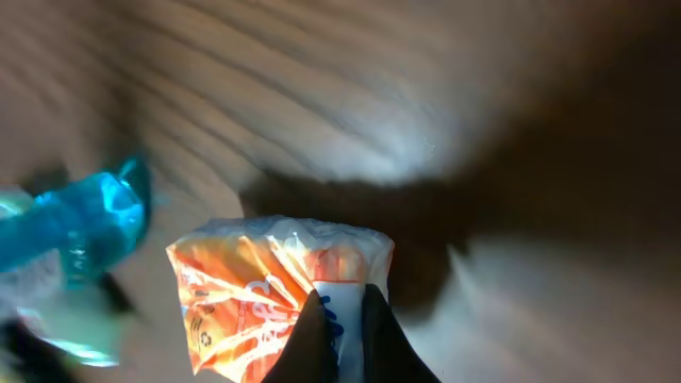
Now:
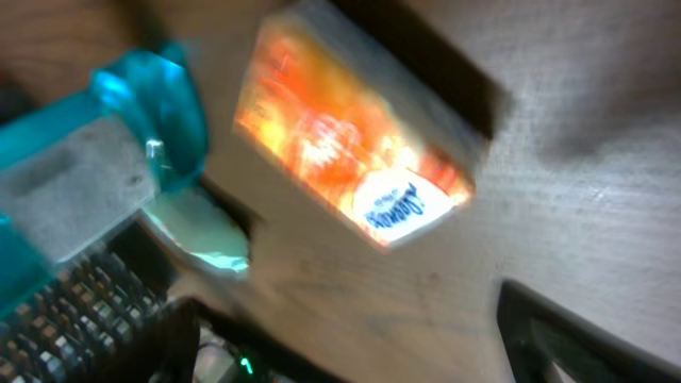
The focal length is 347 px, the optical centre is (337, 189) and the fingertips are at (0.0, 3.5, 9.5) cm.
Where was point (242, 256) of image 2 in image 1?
[111, 354]
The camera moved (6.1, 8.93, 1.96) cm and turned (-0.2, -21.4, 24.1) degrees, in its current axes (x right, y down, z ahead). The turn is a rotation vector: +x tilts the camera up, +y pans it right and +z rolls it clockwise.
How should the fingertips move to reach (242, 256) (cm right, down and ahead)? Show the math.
Match in image 1: (111, 354)
Lens distortion: small
Corrected for the turn = (111, 354) rotated by (0.2, 21.4, -24.1) degrees = (335, 378)
Disparity in y = 378 - 256 = 122 px
Pixels from centre = 378 - 189 = 189 px
Depth = (focal length × move down - pixels from centre × move ahead) / disparity = (347 × 8.93 - 189 × 1.96) / 122 = (3098.71 - 370.44) / 122 = 2728.27 / 122 = 22.4 cm
Right of the camera = (x - centre x) × depth / focal length = (242 - 337) × 22.4 / 347 = -6.1 cm
Down from the camera = (y - centre y) × depth / focal length = (256 - 189) × 22.4 / 347 = 4.3 cm
Offset = (right, down, depth) - fingertips = (-6.1, 4.3, 22.4) - (0.0, 3.5, 9.5) = (-6.1, 0.8, 12.9) cm
Between the fingers? no
